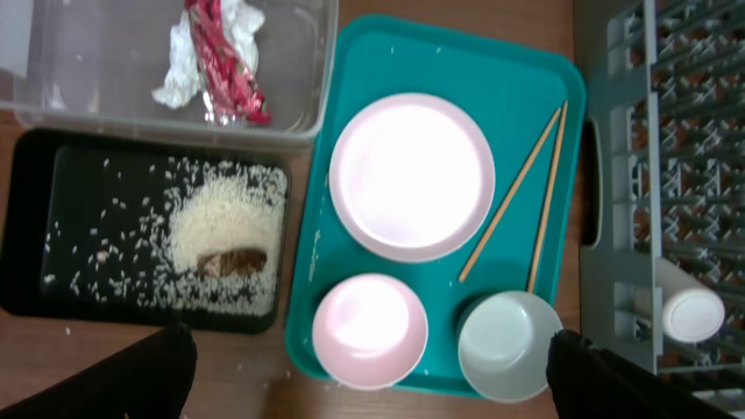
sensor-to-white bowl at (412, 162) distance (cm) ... 43.5
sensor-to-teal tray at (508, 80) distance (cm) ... 45.1
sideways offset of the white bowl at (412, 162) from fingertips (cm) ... 4.4 right
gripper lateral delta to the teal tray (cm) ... 16.0 right
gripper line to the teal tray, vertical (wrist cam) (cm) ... 1.3 up
